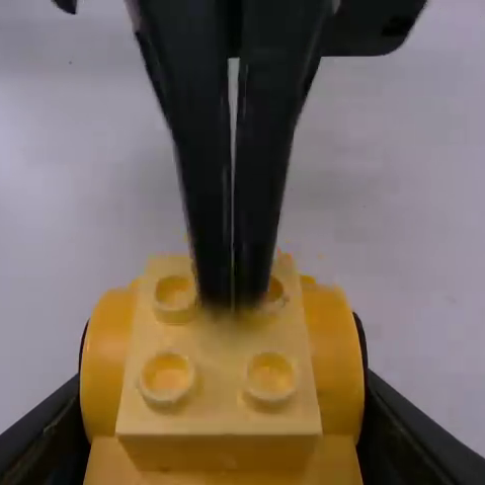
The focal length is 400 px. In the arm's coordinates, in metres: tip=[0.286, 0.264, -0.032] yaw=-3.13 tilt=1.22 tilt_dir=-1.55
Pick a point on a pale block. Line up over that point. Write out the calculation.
Pale block: pixel (219, 396)
Going straight down, the gripper lands at: (224, 393)
Gap right in the picture: about 0.000 m
Gap up in the picture: about -0.013 m
Picture right, in the arm's axes = (cos(yaw), sin(yaw)) = (cos(-3.13), sin(-3.13)) = (-1.000, -0.012)
Picture up, in the arm's axes = (-sin(yaw), cos(yaw)) = (0.012, -1.000)
Move = gap right * picture right + gap up * picture up = 0.000 * (-1.000, -0.012) + (-0.013) * (0.012, -1.000) = (0.000, 0.013) m
Target = tip + move = (0.286, 0.264) + (0.000, 0.013) = (0.286, 0.277) m
Length of the move = sqrt(0.000^2 + 0.013^2) = 0.013 m
Lined up to begin with (within 0.02 m)? 0.013 < 0.02, so yes
